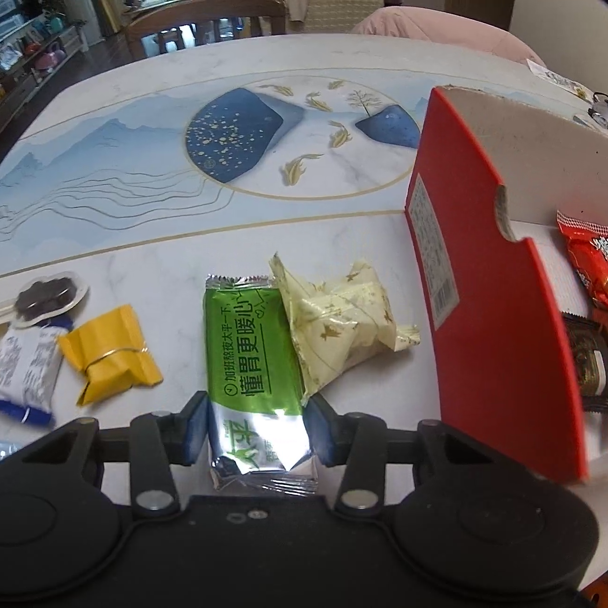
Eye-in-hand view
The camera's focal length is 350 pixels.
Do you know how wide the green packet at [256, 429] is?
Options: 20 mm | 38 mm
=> 38 mm
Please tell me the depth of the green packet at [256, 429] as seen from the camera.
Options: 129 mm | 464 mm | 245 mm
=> 129 mm
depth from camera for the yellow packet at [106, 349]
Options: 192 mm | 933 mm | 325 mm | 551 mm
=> 192 mm
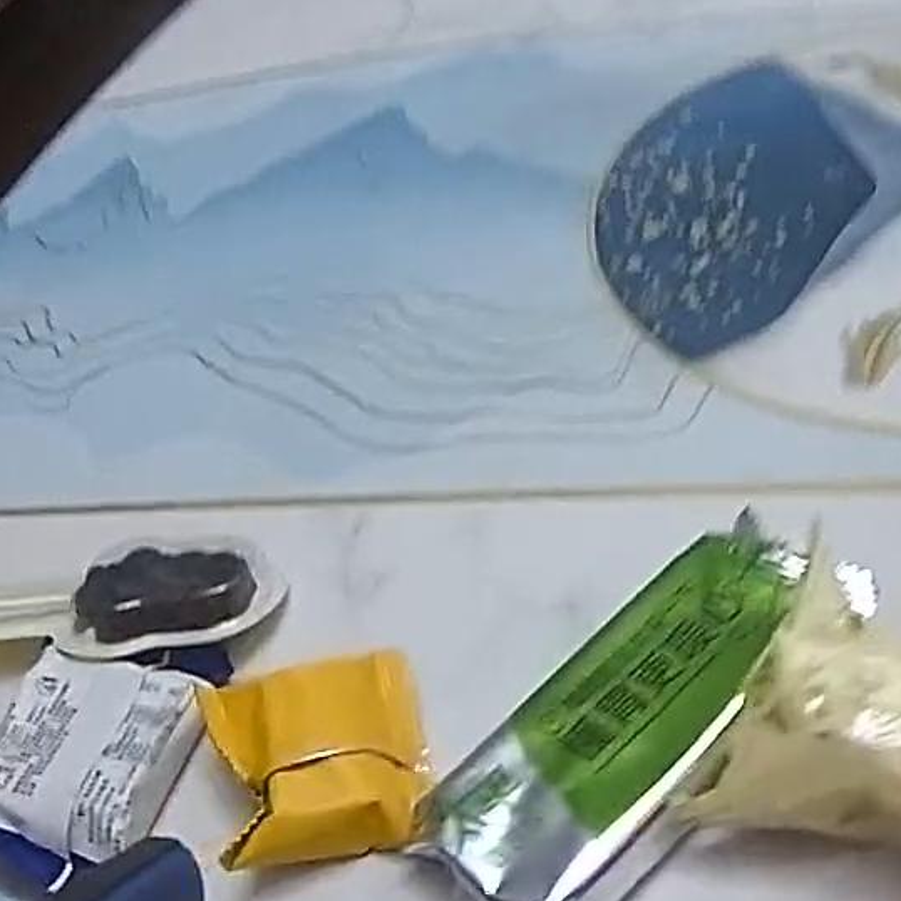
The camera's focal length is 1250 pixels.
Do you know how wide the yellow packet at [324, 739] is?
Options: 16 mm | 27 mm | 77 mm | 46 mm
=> 46 mm
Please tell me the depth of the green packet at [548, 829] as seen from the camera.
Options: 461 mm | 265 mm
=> 265 mm
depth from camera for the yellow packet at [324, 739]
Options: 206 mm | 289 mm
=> 289 mm
